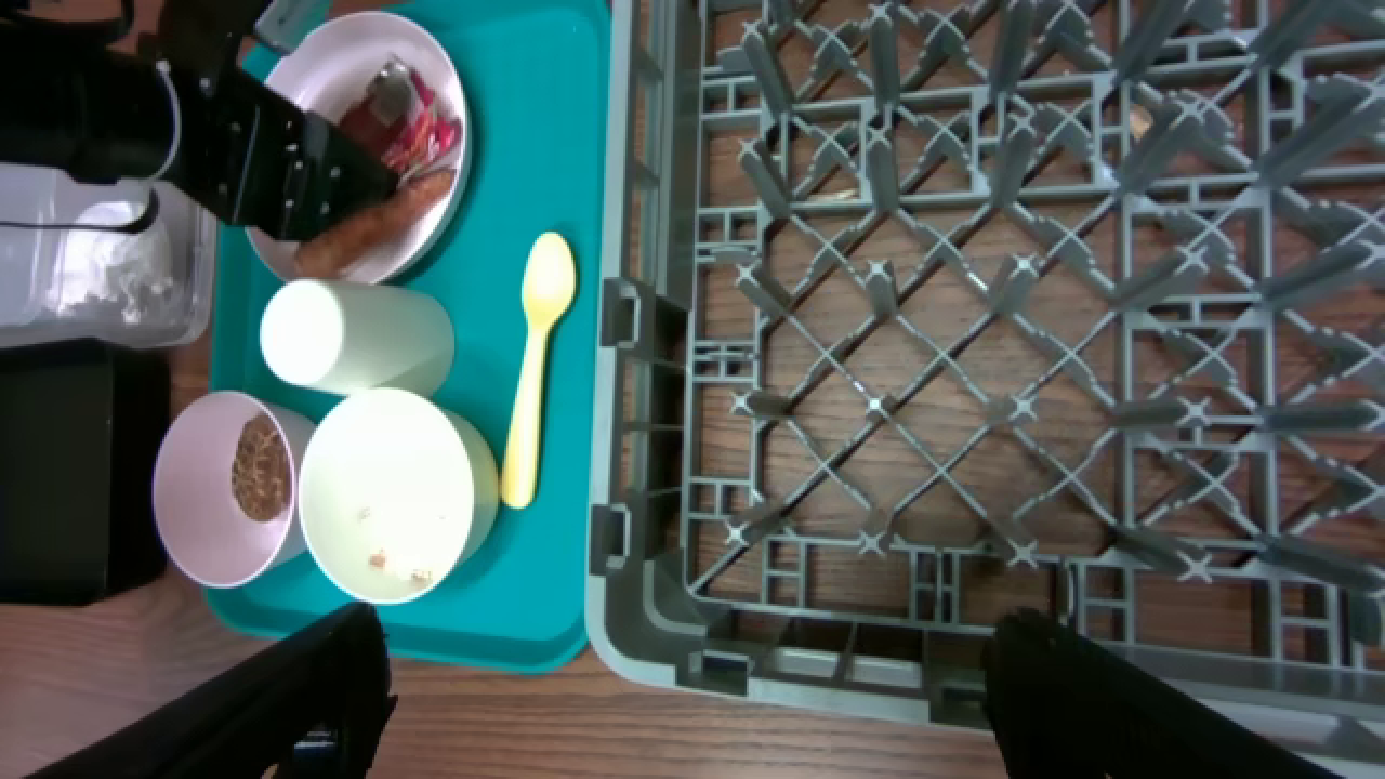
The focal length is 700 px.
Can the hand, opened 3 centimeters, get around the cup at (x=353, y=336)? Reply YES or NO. NO
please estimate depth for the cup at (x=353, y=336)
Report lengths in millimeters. roughly 365 millimeters
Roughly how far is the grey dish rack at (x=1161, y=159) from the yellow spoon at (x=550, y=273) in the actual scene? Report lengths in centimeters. roughly 29.8 centimeters
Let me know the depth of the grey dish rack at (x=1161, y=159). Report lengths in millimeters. roughly 276 millimeters
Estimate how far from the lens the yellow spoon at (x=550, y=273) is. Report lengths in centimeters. roughly 40.7 centimeters
